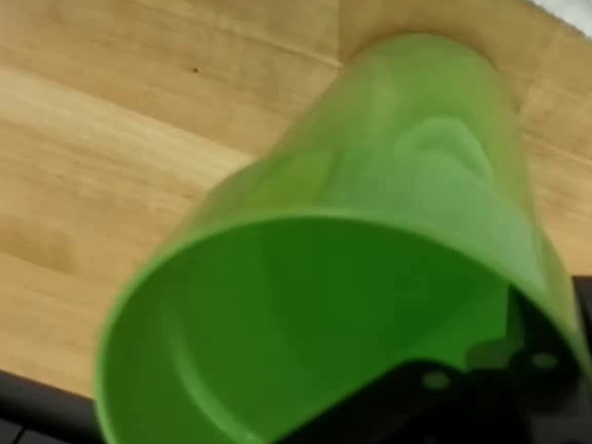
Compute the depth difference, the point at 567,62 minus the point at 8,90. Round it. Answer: -7 cm
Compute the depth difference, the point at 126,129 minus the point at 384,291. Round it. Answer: 9 cm
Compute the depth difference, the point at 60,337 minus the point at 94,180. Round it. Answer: 8 cm
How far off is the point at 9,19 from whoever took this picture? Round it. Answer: 29 cm
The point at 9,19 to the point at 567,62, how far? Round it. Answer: 19 cm
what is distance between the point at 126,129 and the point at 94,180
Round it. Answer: 3 cm
